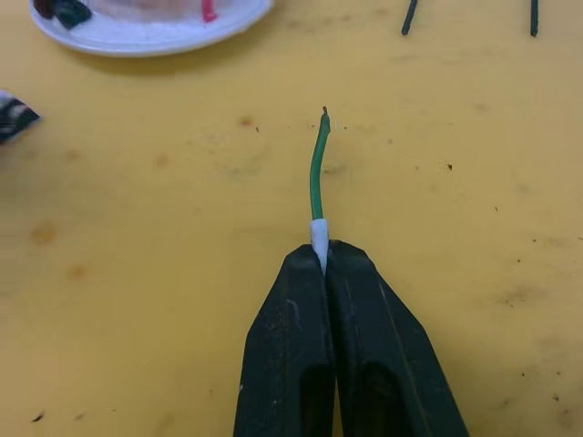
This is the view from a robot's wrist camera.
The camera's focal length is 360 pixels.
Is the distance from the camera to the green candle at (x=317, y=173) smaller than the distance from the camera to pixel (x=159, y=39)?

yes

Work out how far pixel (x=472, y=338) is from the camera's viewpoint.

9.9 cm

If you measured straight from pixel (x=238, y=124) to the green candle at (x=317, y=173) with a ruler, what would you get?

4.7 cm

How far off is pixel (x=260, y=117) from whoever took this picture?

14.7 cm

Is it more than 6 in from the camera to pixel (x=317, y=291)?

no

